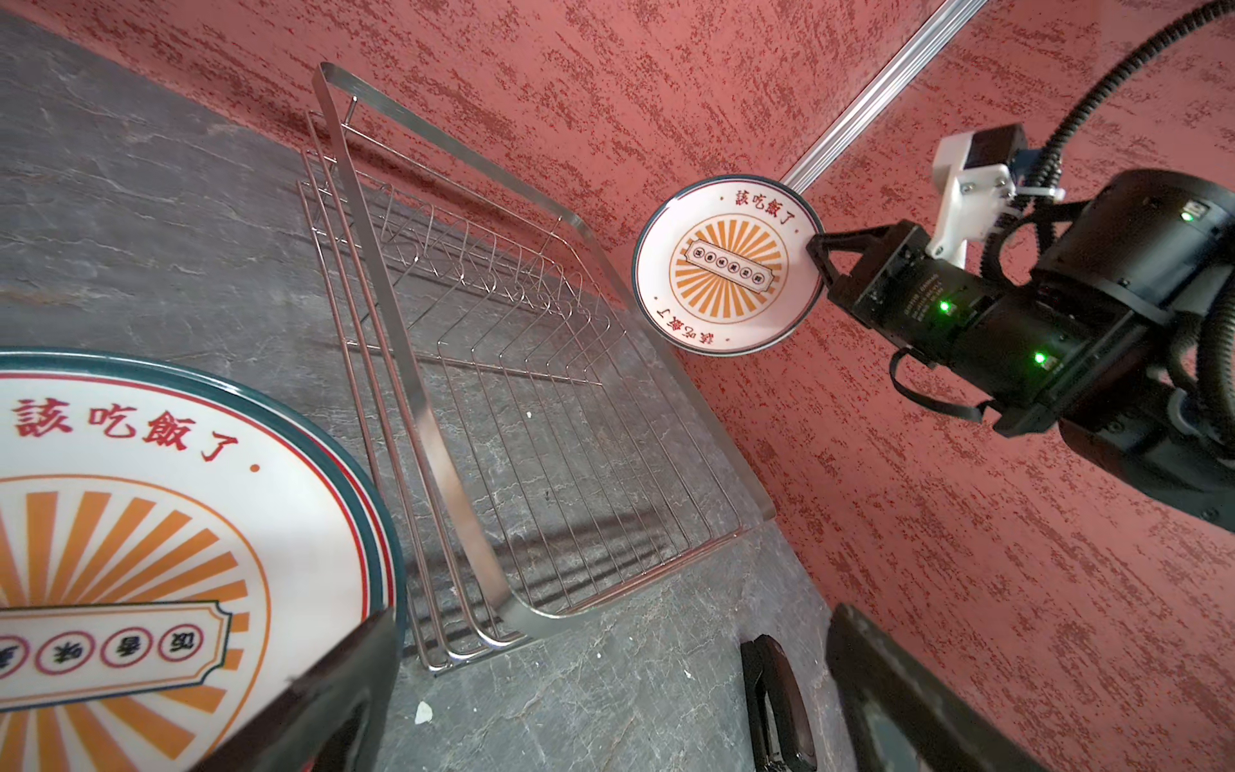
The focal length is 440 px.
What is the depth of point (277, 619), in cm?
17.3
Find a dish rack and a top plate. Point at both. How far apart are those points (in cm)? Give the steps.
Dish rack: at (563, 475), depth ≈ 39.6 cm
Top plate: at (727, 280), depth ≈ 42.1 cm
Difference in the image plane ≈ 23.2 cm
Depth difference = 42.1 − 39.6 = 2.5 cm
Total distance = √(difference in the image plane² + depth difference²) = √(23.2² + 2.5²) = 23.3 cm
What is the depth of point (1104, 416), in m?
0.230
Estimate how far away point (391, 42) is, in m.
0.415
